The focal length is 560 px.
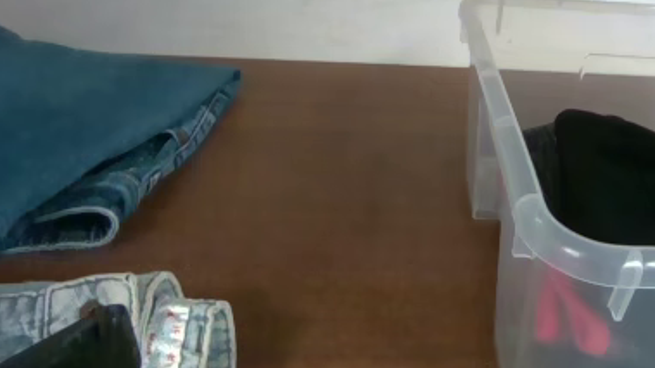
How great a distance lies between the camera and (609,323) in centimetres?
18.1

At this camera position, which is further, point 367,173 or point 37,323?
point 367,173

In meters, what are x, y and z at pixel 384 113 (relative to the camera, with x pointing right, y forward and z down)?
(0.054, 0.520, -0.066)

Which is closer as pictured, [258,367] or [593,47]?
[258,367]

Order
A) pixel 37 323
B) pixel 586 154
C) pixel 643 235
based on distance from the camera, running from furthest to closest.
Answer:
pixel 586 154 → pixel 643 235 → pixel 37 323

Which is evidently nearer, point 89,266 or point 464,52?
point 89,266

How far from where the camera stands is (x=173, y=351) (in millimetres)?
249

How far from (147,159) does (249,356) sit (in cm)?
17.2

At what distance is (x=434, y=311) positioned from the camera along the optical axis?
1.066ft

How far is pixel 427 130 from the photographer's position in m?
0.496

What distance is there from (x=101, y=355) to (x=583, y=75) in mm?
374

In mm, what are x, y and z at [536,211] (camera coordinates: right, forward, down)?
(69, 178, 9)

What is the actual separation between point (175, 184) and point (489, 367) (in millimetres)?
258

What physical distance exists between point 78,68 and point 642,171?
1.483 feet

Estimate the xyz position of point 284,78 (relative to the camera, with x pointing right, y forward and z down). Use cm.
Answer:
(-4.2, 58.0, -10.8)

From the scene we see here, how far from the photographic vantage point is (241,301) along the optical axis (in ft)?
1.105

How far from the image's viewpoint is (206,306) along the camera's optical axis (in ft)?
0.850

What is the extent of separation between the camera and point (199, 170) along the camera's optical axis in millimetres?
447

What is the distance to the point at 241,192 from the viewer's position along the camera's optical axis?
16.57 inches

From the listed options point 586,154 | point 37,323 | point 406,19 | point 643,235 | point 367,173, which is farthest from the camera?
point 406,19

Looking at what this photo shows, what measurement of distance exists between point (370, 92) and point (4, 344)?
38.0cm

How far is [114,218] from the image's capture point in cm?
36.4

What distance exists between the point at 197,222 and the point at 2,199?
0.109 metres
